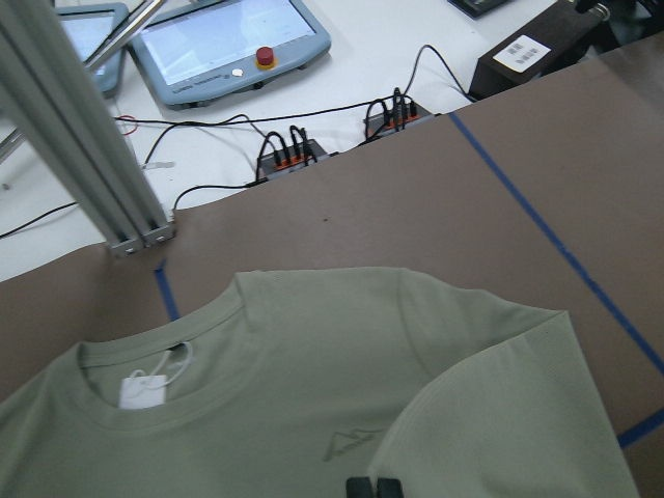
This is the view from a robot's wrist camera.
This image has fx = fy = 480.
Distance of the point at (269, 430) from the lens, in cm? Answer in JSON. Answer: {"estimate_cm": 42.2}
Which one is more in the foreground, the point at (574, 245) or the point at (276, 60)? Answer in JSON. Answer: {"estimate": "point at (574, 245)"}
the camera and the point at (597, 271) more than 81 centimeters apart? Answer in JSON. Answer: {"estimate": false}
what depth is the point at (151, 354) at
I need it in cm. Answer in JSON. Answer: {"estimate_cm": 45.7}
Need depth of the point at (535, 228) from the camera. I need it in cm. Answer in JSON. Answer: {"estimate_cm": 52.8}
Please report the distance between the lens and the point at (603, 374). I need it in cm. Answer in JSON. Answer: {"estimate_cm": 44.7}
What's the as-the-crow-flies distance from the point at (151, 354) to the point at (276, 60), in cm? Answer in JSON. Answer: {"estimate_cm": 52.1}
